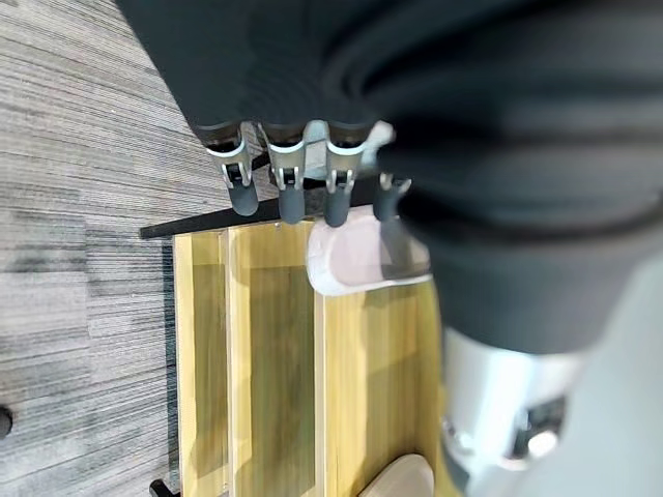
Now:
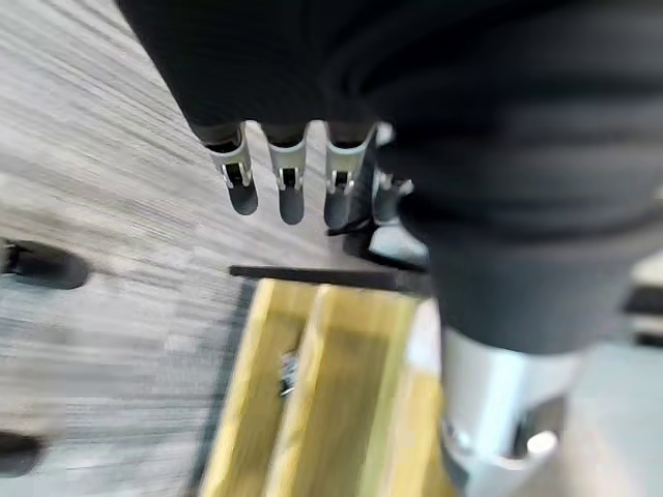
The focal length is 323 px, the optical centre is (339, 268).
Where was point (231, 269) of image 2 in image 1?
[141, 233]
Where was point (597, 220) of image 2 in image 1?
on the gripper
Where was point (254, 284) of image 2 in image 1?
[175, 243]
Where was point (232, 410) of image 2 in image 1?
[185, 375]
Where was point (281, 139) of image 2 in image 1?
on the gripper
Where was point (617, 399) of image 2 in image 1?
hidden
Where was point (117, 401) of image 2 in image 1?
[56, 397]
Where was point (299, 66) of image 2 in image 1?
on the gripper
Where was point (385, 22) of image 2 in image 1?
on the gripper
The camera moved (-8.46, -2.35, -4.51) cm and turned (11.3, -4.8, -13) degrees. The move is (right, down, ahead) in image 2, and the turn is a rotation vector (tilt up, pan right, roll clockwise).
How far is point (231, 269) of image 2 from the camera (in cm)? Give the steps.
Same point in image 1: (141, 233)
Lens distortion: small
Corrected for the turn = (141, 233) rotated by (-11.3, 4.8, 13) degrees = (184, 258)
Parallax in x = 184 - 231 = -47 px
Pixels from centre = 184 - 339 = -155 px
Depth = (focal length · move right - pixels from centre · move ahead) / parallax = (323 · (-8.46) - (-155) · (-4.51)) / (-47) = (-2732.58 - 699.05) / (-47) = -3431.63 / (-47) = 73.0 cm
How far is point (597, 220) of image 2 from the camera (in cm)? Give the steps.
Same point in image 1: it moves with the camera, so can't triangulate
Depth ≈ 4.9 cm
